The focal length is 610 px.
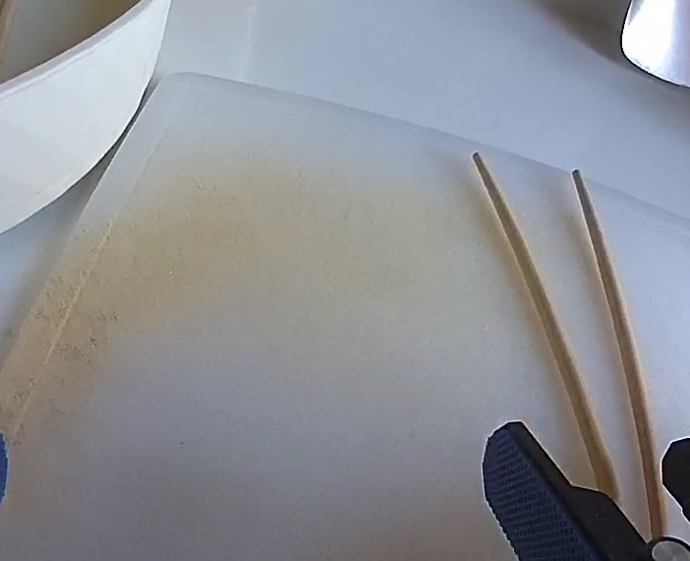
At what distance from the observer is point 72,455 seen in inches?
6.12

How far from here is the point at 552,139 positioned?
1.059 ft

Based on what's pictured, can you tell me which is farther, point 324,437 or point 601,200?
point 601,200

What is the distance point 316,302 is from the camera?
8.18 inches

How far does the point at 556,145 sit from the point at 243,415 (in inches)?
9.33

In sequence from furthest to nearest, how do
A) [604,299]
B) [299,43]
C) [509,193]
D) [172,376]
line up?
[299,43] > [509,193] > [604,299] > [172,376]

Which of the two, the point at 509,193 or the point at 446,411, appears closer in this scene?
the point at 446,411

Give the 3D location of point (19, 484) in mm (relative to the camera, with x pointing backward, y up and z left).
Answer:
(-146, -60, 90)

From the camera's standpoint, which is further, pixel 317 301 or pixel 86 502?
pixel 317 301

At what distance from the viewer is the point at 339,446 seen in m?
0.179

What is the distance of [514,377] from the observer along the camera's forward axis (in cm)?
20.9

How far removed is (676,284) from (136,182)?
0.825 ft

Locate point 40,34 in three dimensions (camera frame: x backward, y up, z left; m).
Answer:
(-0.247, 0.119, 0.144)

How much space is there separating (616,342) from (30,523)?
221 millimetres

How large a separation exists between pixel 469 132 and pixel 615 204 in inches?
3.38

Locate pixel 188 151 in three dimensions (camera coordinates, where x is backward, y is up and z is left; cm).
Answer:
(-23.8, 5.3, 6.4)

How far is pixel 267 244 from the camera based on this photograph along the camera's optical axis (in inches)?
8.59

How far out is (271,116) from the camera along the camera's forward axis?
0.262m

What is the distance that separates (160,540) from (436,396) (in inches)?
3.89

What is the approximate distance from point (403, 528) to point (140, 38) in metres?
0.183

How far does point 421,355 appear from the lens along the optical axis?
205 mm

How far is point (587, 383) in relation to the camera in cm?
21.5

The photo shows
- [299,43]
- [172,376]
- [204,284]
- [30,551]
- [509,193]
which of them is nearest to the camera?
[30,551]
